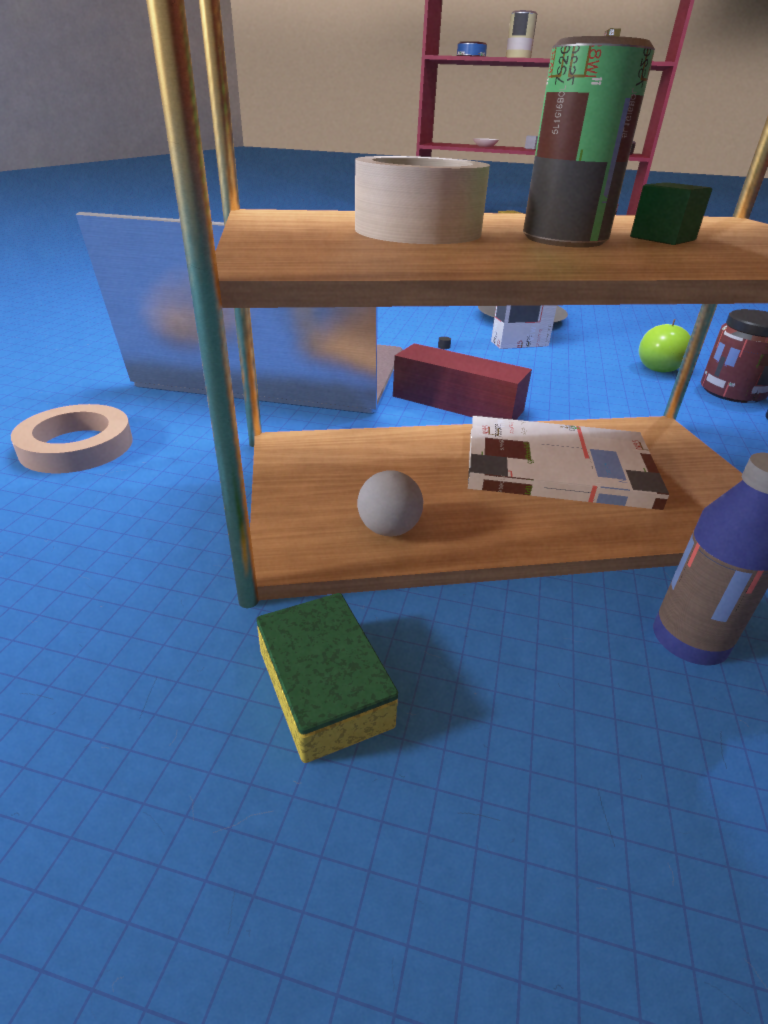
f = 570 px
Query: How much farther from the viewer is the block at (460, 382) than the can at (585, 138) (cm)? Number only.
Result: 33.2
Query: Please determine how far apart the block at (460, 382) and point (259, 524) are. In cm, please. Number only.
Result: 34.2
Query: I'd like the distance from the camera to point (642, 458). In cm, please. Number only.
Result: 59.6
